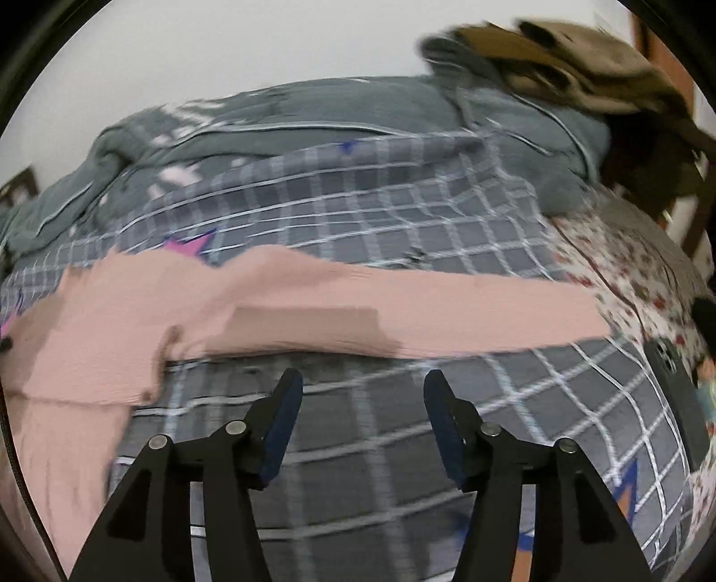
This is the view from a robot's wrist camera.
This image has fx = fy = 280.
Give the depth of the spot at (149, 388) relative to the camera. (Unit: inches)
5.9 inches
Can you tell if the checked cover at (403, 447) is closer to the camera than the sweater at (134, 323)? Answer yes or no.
Yes
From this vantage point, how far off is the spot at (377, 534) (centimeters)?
8.8 centimeters
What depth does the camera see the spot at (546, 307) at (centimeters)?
19.6 centimeters
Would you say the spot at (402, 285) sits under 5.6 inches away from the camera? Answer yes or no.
No
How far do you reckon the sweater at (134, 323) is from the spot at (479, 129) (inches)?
18.6 inches
